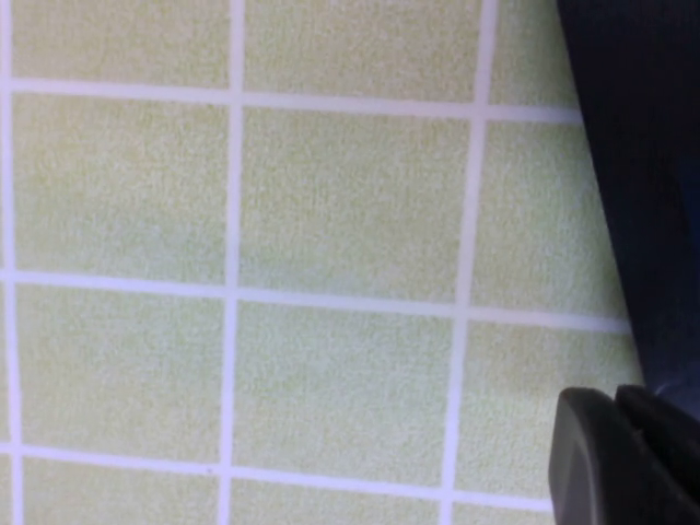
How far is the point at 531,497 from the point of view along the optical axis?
0.150m

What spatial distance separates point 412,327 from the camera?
14.7 centimetres

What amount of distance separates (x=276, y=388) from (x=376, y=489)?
3.3 cm

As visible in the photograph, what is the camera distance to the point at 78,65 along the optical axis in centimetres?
14.7

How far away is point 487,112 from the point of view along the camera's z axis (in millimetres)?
137

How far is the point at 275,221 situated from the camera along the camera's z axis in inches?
5.78

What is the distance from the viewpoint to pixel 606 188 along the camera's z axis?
13.1 centimetres

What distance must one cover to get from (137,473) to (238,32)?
107 millimetres

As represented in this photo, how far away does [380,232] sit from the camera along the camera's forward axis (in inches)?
5.68

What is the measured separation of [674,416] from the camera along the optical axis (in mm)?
99

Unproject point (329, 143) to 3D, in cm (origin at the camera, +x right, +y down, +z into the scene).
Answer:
(-0.4, -2.8, 14.2)

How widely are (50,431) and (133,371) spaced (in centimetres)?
2.8

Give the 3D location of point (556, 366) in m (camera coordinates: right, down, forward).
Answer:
(0.046, 0.021, 0.144)

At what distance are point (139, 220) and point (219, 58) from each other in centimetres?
4.0

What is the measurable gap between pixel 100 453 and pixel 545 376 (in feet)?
0.354

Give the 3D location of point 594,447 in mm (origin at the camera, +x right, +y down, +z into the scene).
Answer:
(33, 24, 89)

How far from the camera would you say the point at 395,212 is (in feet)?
0.469

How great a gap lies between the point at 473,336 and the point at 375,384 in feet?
0.081
